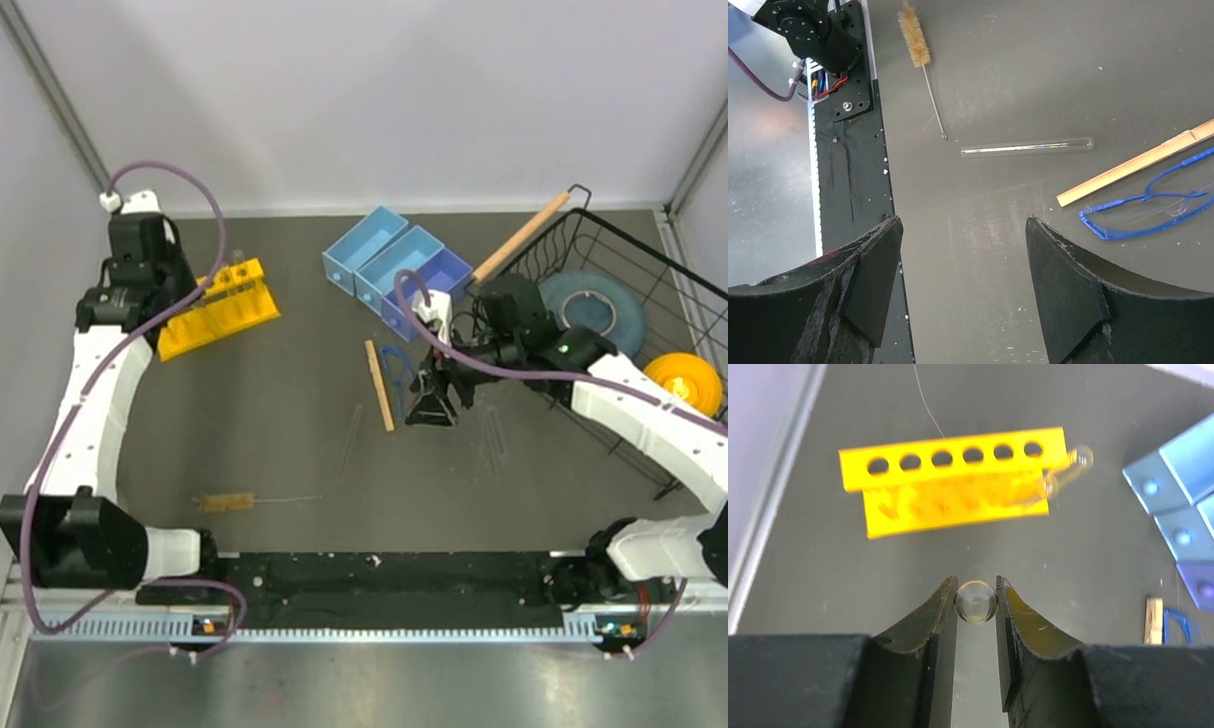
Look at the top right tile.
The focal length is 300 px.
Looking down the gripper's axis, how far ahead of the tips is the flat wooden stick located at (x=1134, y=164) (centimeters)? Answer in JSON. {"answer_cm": 12.1}
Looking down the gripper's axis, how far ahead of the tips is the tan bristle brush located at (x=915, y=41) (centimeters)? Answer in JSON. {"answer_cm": 32.7}
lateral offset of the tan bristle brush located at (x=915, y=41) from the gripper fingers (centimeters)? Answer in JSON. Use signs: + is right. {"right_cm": -7.1}
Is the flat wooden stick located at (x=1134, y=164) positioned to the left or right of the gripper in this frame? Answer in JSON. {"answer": "right"}
